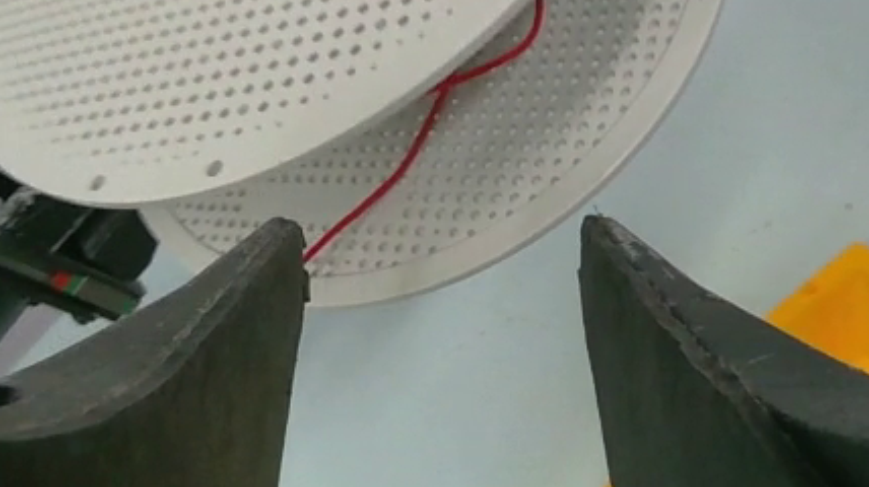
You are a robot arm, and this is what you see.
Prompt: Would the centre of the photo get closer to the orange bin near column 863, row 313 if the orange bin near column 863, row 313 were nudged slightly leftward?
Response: yes

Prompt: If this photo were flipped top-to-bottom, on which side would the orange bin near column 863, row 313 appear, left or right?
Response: right

